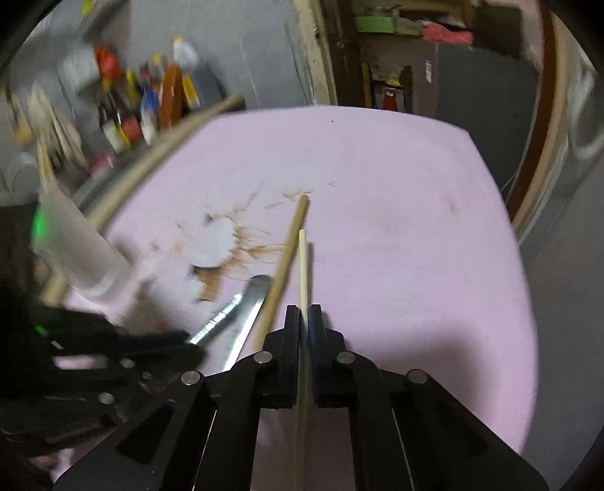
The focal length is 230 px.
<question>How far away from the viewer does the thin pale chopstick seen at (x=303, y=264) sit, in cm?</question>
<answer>14.8 cm</answer>
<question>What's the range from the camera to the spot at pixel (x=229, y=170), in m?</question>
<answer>0.254 m</answer>
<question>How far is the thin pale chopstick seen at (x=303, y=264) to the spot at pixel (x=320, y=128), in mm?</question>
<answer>207 mm</answer>
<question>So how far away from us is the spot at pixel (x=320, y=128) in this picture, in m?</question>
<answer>0.267 m</answer>
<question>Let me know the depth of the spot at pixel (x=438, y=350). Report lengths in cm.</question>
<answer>10.1 cm</answer>
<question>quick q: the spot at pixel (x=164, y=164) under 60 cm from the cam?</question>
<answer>yep</answer>
